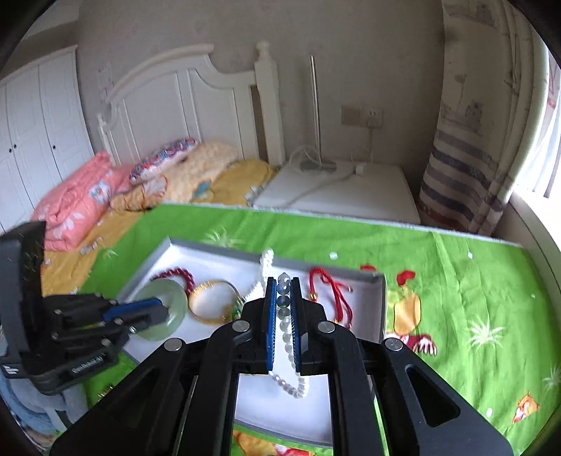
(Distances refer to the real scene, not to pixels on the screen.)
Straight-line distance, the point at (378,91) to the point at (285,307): 35.6 inches.
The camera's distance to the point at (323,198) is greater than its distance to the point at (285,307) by 21.5 inches.
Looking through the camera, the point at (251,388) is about 6.0 inches away.
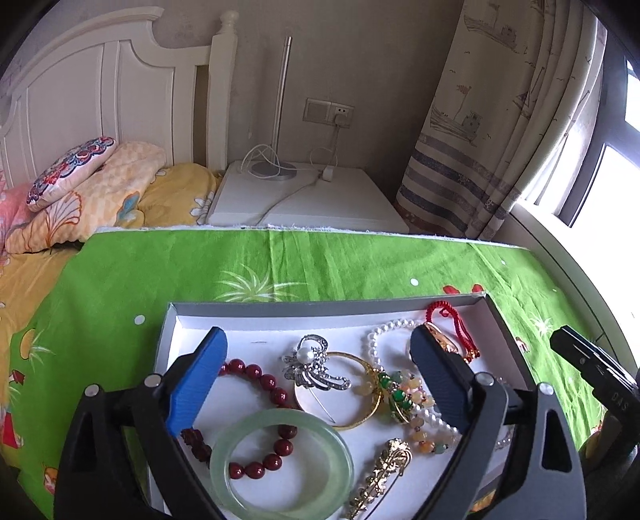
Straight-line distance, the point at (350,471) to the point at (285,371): 3.2 inches.
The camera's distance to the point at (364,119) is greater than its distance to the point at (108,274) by 23.9 inches.
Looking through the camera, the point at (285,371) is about 6.2 inches away.
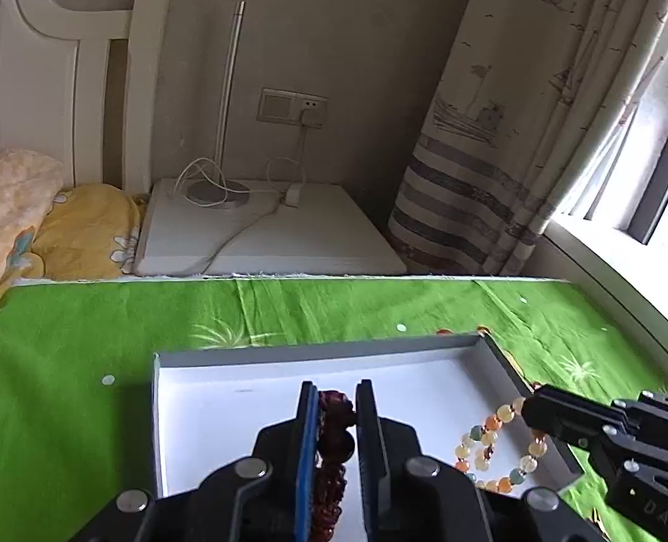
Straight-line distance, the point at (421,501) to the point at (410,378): 10.3 inches.
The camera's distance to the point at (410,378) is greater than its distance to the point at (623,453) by 8.0 inches.
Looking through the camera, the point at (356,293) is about 16.1 inches away.
